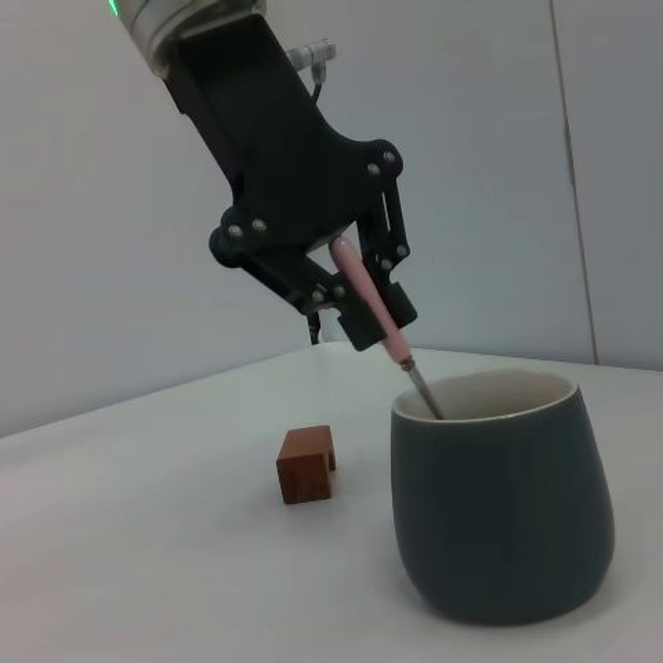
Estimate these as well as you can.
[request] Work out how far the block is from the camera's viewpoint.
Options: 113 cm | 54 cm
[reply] 54 cm
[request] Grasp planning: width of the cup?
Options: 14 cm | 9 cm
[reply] 9 cm
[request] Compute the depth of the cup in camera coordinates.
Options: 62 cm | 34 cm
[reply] 34 cm
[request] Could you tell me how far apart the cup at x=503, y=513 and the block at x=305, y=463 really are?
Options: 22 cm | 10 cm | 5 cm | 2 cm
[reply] 22 cm
